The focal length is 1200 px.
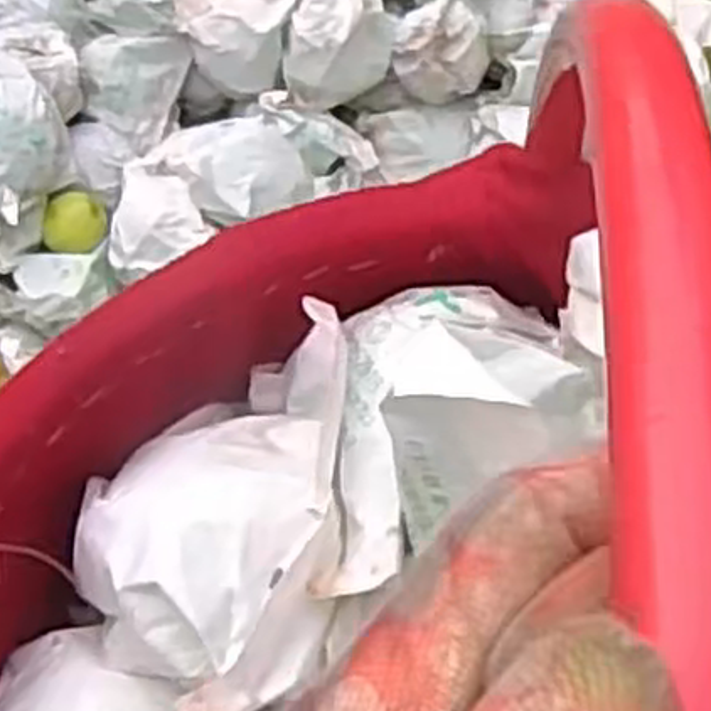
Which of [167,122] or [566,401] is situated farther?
[167,122]

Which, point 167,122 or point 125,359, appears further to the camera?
point 167,122

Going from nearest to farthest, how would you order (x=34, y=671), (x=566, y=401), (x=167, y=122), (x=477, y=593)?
(x=477, y=593)
(x=566, y=401)
(x=34, y=671)
(x=167, y=122)

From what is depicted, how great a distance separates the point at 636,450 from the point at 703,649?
2.5cm

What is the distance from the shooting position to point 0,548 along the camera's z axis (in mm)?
385

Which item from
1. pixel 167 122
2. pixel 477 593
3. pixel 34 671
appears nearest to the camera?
pixel 477 593

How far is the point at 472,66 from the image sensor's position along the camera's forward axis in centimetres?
104.7

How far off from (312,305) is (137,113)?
2.311 ft

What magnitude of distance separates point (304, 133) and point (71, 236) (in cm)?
21.4

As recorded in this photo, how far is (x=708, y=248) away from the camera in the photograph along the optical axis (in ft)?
0.575

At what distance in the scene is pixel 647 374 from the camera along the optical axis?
6.36 inches

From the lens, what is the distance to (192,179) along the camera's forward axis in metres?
0.921

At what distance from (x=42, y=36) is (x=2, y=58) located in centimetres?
5.3

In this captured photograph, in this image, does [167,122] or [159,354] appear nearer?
[159,354]

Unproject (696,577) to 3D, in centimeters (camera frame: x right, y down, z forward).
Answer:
(4.0, 2.6, 14.8)

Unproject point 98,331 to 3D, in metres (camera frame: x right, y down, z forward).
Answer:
(-0.084, -0.008, 0.388)

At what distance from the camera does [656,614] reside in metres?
0.145

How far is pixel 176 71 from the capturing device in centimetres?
106.5

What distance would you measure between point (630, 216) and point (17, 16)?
94.8 cm

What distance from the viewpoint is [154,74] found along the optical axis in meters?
1.028

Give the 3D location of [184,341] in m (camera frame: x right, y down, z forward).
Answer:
(-0.058, -0.005, 0.406)

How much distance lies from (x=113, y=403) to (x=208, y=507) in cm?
6.0

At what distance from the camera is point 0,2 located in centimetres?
103.4
